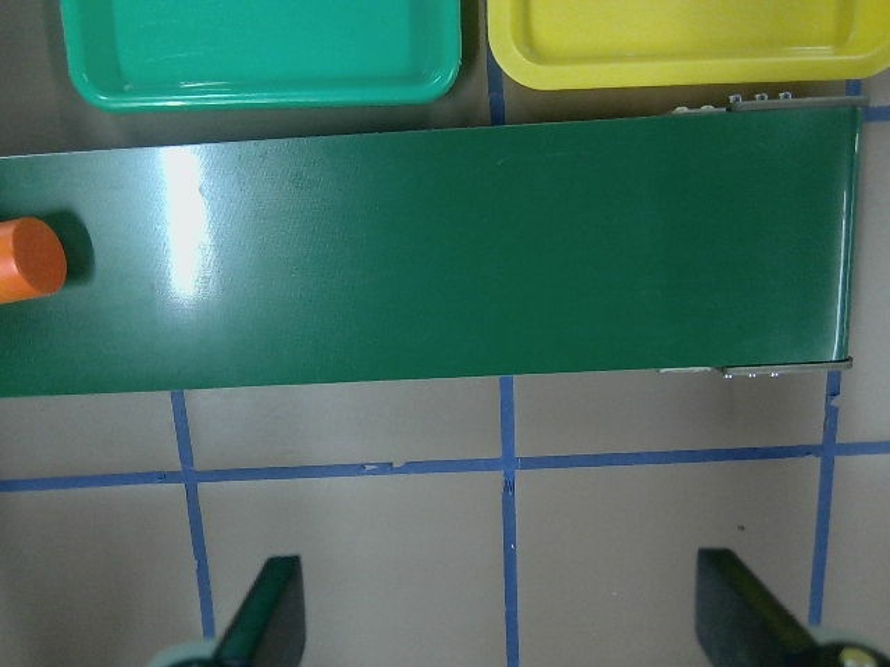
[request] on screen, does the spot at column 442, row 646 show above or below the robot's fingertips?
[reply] below
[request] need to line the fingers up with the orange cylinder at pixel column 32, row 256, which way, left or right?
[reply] left
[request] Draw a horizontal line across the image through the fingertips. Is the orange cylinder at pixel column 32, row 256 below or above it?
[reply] above
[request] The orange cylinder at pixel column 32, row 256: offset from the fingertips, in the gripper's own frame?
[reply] left by 251 mm, up by 83 mm, forward by 217 mm
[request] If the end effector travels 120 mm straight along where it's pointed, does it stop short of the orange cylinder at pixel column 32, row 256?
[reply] yes
